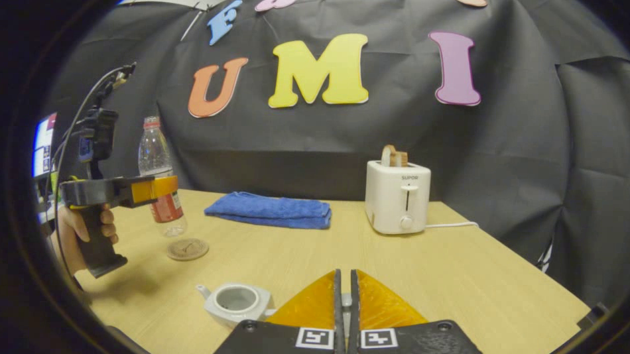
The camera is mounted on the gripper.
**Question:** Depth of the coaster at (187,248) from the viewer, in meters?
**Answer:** Somewhere near 0.358 m.

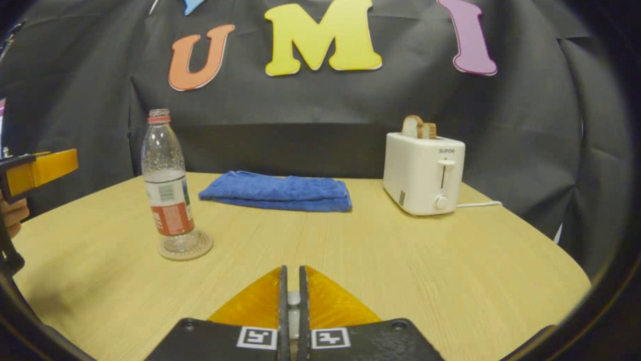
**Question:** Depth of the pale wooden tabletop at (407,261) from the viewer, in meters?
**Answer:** Somewhere near 0.287 m.

